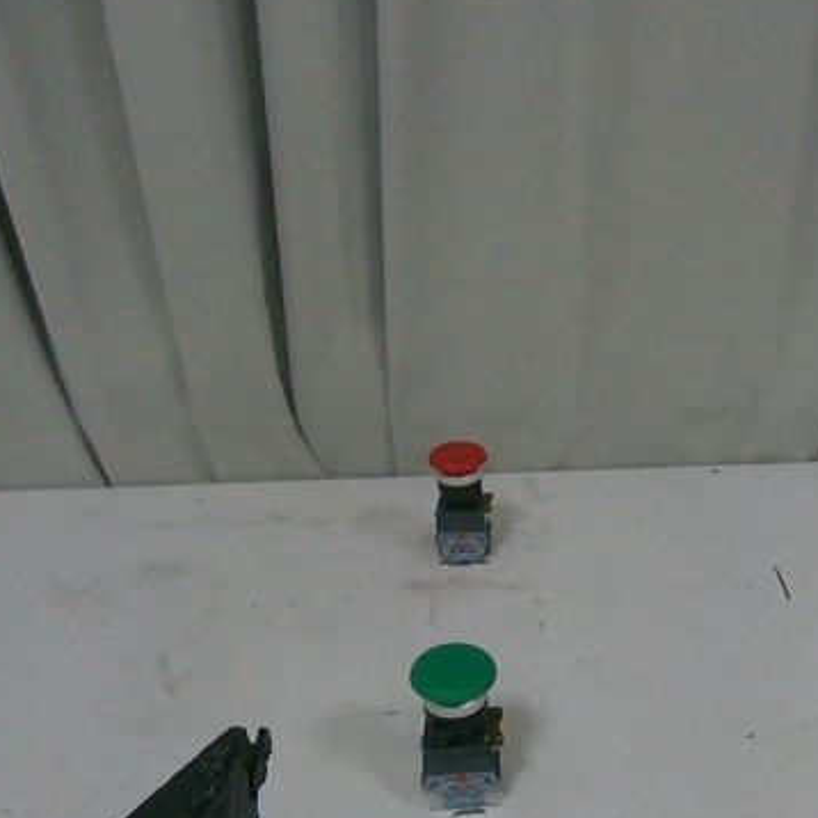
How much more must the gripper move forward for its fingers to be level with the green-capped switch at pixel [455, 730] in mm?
~224 mm
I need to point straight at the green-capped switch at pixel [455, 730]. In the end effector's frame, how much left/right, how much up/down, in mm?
left 38 mm, then down 206 mm
